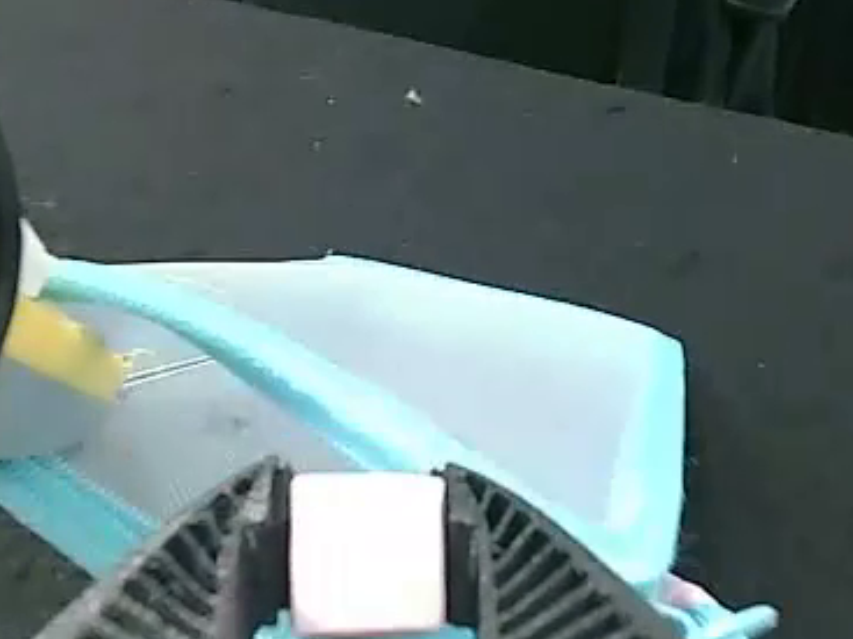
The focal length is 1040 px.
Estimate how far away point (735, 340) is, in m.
0.35
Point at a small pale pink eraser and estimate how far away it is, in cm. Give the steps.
Pixel: (373, 556)
Edges: (367, 472), (367, 635)
Apparent size = 635 - 472 = 163 px
True size ≈ 1.9 cm
Depth = focal length · true size / apparent size = 1040 · 1.9 / 163 = 12.1 cm
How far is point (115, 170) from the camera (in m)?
0.42
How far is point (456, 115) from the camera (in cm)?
45.6
